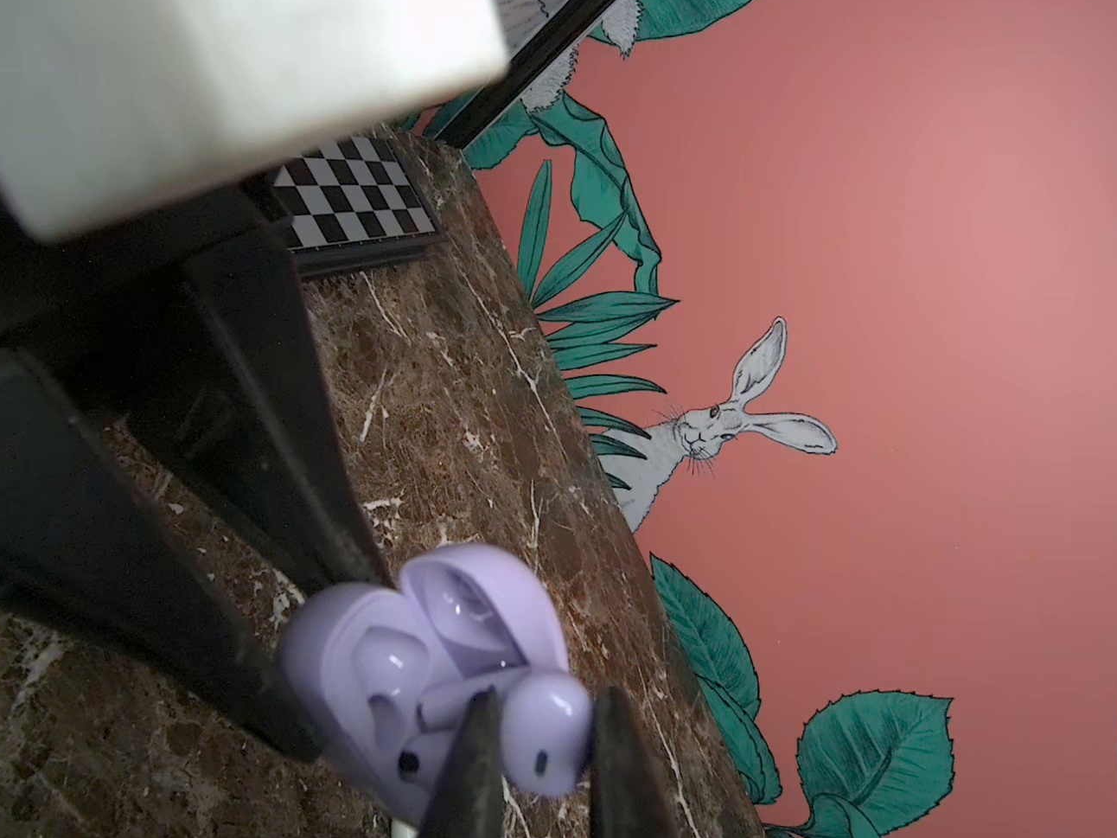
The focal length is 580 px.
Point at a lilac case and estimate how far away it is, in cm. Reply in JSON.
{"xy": [386, 659], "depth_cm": 10.0}
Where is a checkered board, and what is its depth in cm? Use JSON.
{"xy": [364, 223], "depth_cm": 56.6}
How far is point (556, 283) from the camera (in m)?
0.863
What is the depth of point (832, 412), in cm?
71.1
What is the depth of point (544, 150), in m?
0.849
